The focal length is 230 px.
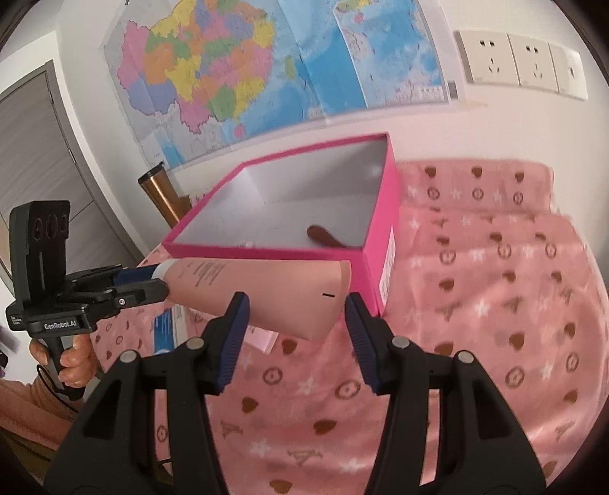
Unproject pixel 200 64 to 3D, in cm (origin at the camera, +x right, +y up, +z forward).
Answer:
(-20.6, 37.8, 37.2)

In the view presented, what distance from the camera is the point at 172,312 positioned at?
295mm

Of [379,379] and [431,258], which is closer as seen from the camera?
[379,379]

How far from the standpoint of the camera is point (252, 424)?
0.16m

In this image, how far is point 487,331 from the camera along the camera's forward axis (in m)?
0.15

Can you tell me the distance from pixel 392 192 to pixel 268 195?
0.29 meters

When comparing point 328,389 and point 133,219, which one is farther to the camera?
point 133,219

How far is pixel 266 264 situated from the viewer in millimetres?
144

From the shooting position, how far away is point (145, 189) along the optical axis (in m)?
0.51

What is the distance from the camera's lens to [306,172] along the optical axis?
0.41 metres

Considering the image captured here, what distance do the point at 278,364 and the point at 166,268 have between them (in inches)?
5.64

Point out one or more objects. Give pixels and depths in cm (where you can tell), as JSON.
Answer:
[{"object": "map", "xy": [267, 69], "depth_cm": 33.5}, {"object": "copper-coloured flask", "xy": [160, 194], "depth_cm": 53.3}, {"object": "cloth", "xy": [495, 324]}]

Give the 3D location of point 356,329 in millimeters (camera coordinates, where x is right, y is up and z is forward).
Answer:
(27, -40, 96)

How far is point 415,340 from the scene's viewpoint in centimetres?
17.8

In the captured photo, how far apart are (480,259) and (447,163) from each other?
0.538 feet

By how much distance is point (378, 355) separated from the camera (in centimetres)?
7.1

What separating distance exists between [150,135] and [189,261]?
679 mm
